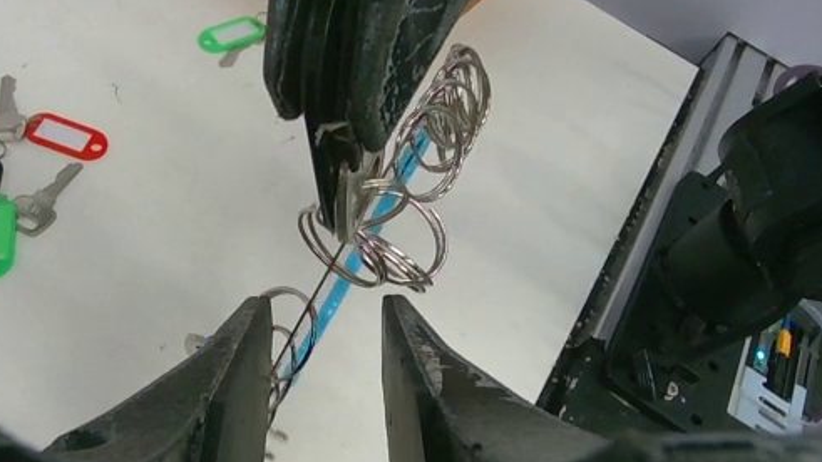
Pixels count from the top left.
To hold on to the small key at x=7, y=124 for as long as possible while panning, which way should the camera go, left or right?
Answer:
left
Which side of centre would the small key at x=7, y=124 appear on in a copy of this photo wrongly mirrored left-to-right twice, right or left?
Answer:
left
Would pushing the silver key at x=35, y=210 toward the gripper mean moving it leftward in the camera's view?
Answer:
no
